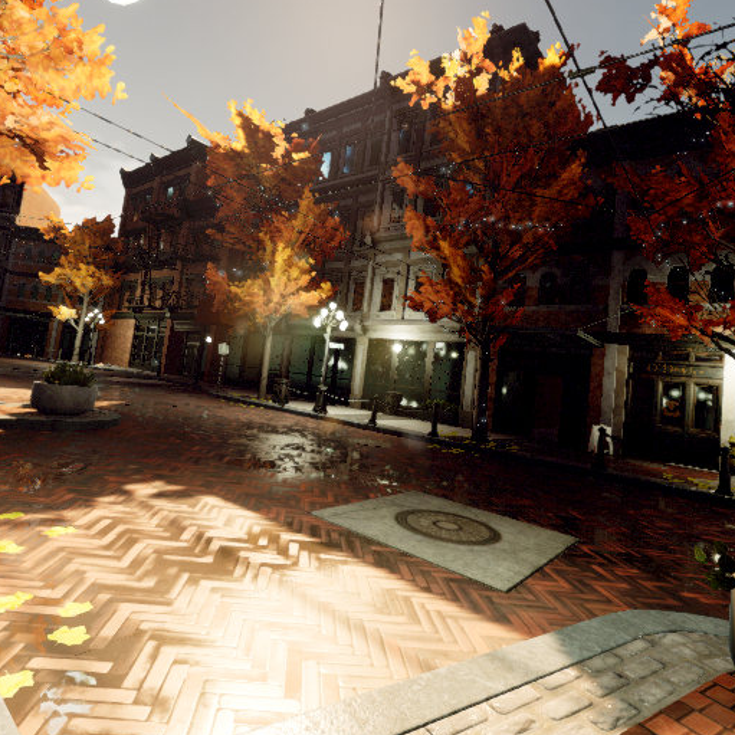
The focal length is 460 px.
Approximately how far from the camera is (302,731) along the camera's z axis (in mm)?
1735

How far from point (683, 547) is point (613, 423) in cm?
917

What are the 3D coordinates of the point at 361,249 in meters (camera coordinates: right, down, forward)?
(-0.29, -5.35, 20.28)

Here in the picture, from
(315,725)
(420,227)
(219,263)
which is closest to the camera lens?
(315,725)

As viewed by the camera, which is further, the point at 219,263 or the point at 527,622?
the point at 219,263

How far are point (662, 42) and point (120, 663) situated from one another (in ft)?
42.5

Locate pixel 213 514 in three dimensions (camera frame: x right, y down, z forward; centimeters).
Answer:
(-146, 136, 438)

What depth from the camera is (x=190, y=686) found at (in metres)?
2.10

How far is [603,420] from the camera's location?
13822 millimetres

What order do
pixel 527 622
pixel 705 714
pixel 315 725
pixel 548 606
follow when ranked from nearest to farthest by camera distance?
pixel 315 725 < pixel 705 714 < pixel 527 622 < pixel 548 606

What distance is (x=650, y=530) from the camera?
235 inches

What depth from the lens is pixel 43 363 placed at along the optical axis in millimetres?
28571

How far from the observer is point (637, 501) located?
773 cm

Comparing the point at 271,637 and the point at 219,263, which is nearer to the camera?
the point at 271,637

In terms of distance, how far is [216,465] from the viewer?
6.40 m

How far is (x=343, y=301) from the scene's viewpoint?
20541mm

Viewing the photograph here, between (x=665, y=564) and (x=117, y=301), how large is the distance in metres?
37.8

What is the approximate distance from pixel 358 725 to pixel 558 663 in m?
1.15

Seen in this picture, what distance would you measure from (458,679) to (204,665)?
118 cm

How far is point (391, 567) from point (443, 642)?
99 cm

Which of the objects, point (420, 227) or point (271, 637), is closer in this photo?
point (271, 637)

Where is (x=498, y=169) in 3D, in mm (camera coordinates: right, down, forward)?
(3130, -4809, 10873)

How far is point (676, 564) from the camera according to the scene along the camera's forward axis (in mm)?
4747
